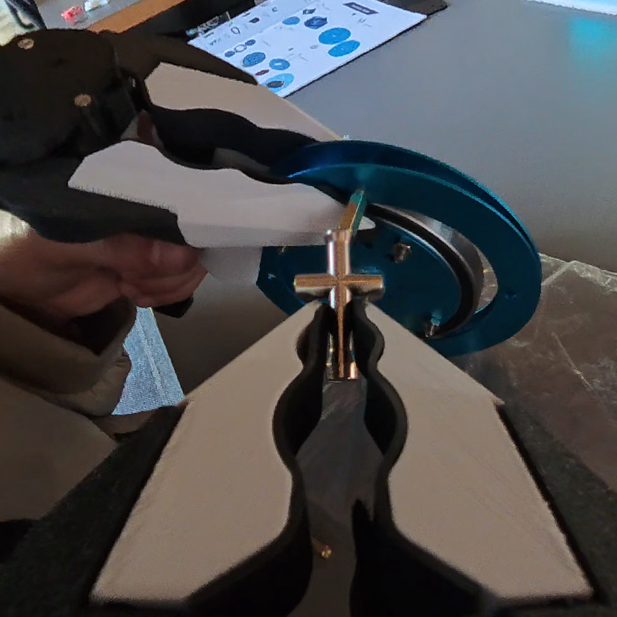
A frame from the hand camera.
Does point [284, 599] lie beyond 3 cm of the camera?
a. No
b. Yes
b.
Given point [354, 183] and point [247, 58], return the one closer to the camera.
a. point [247, 58]
b. point [354, 183]
b.
Would you say point [590, 432] is behind point [74, 498], depth-wise, from the camera's view?
a. No
b. Yes
b.
How far is point [465, 584] from me, looking through this camera?
a. 22.3 cm
b. 43.1 cm
c. 6.0 cm
d. 11.6 cm
c.
is the camera less than 10 cm away from point [58, 163]
a. No
b. Yes
a.
How much is the distance from point [58, 163] to point [465, 584]?
a. 18.1 cm
b. 31.9 cm
c. 56.4 cm
a.
